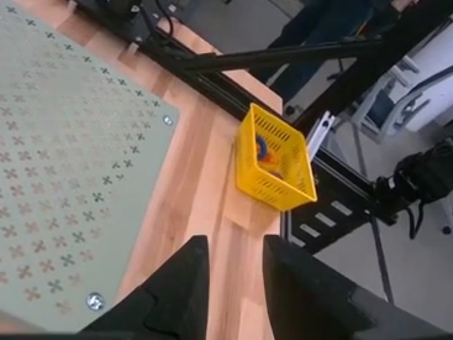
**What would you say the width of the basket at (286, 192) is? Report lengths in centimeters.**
12.7 centimeters

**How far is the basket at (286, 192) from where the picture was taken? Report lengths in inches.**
22.1 inches

